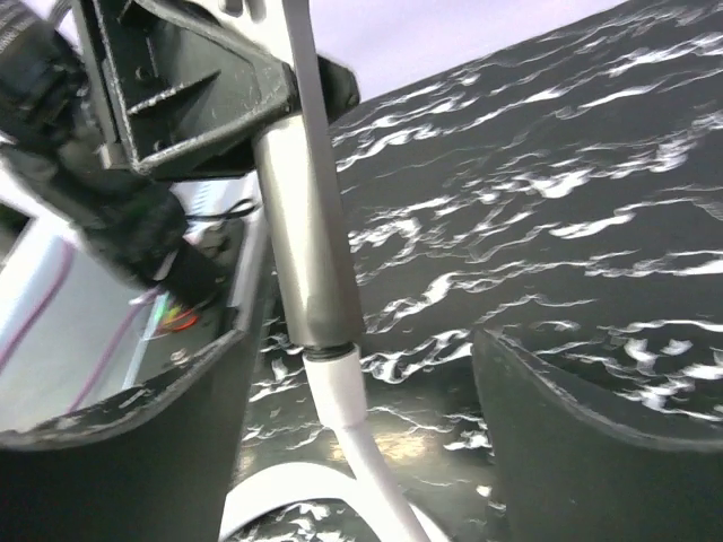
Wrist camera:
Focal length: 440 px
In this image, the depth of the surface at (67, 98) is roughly 0.26 m.
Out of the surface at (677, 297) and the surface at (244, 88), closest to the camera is the surface at (244, 88).
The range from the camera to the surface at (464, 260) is 0.38 m.
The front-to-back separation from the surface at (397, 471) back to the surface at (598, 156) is 0.07 m.
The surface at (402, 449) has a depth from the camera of 0.31 m.
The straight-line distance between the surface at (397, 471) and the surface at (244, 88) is 0.26 m.
